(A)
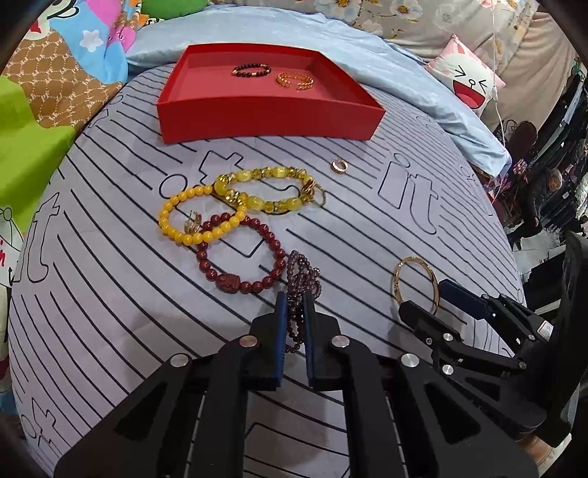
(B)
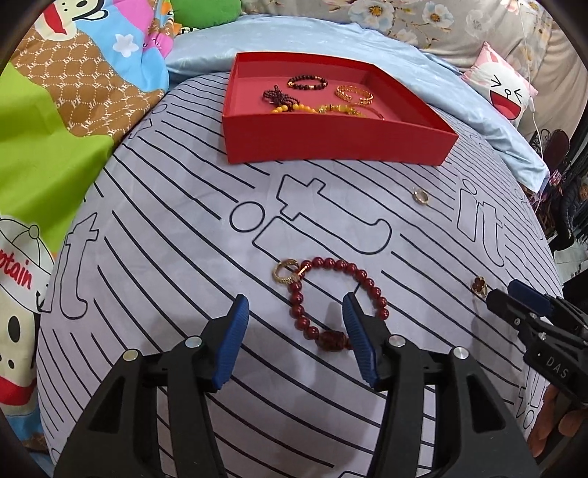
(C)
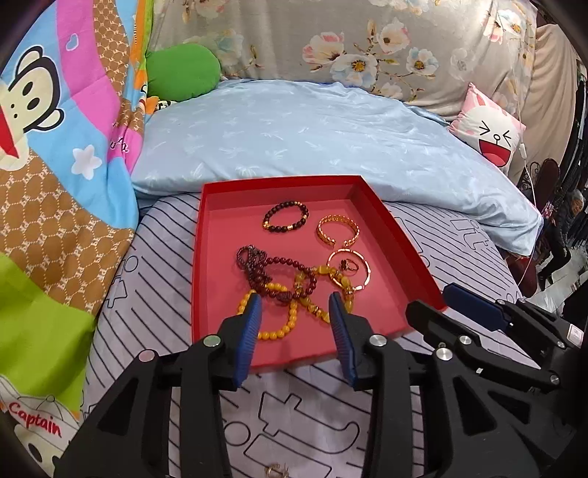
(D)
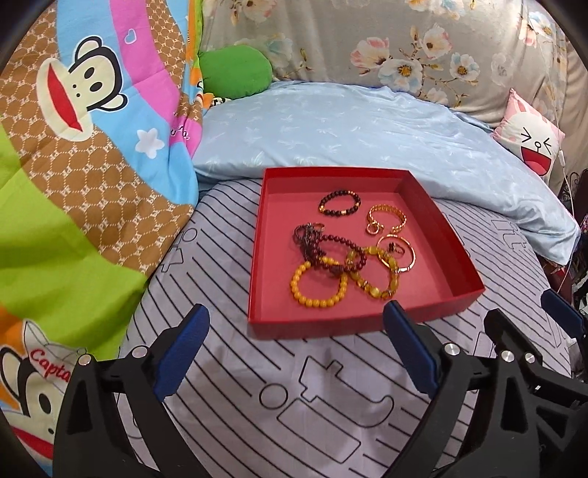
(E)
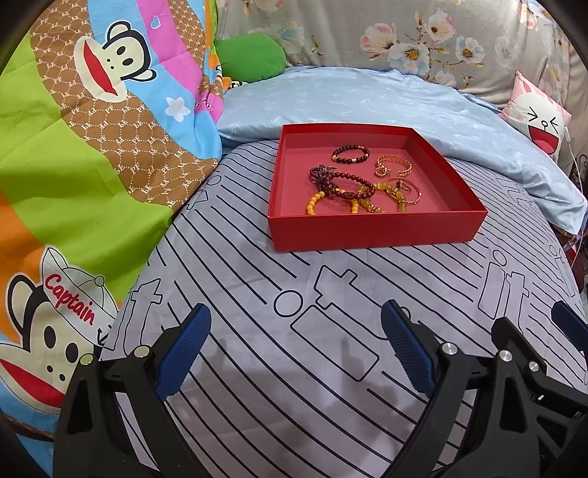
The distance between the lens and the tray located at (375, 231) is 20.4 cm.
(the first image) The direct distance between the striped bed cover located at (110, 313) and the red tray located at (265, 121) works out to 20.9 cm.
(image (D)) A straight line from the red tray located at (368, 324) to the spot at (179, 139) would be 44.4 cm long.
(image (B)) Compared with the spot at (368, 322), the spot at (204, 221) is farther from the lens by 6.3 cm.
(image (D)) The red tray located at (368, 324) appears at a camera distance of 18.1 cm.
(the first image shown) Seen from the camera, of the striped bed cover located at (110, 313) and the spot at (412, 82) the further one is the spot at (412, 82).
